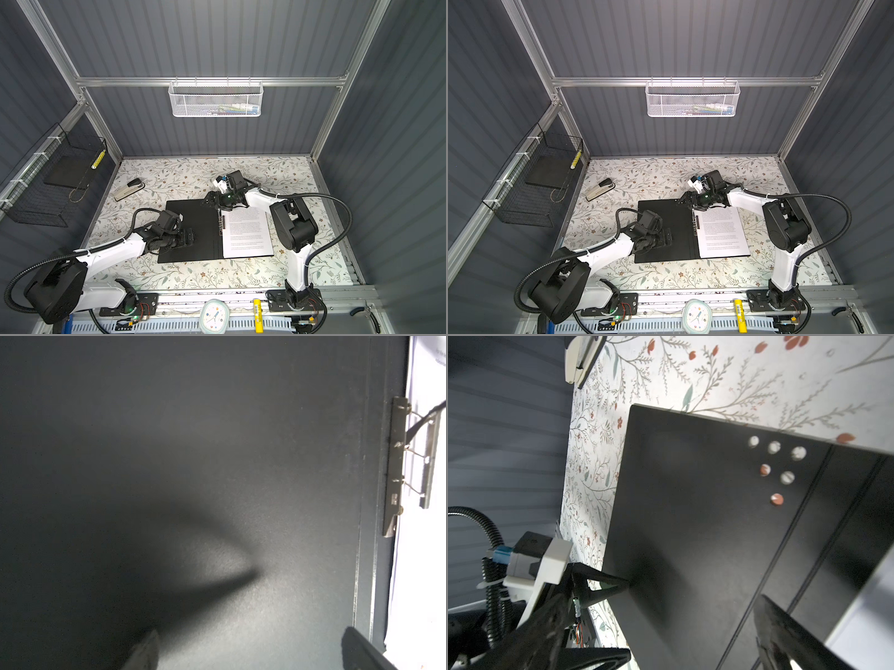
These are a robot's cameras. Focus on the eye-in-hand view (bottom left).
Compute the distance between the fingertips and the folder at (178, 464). approximately 3 inches
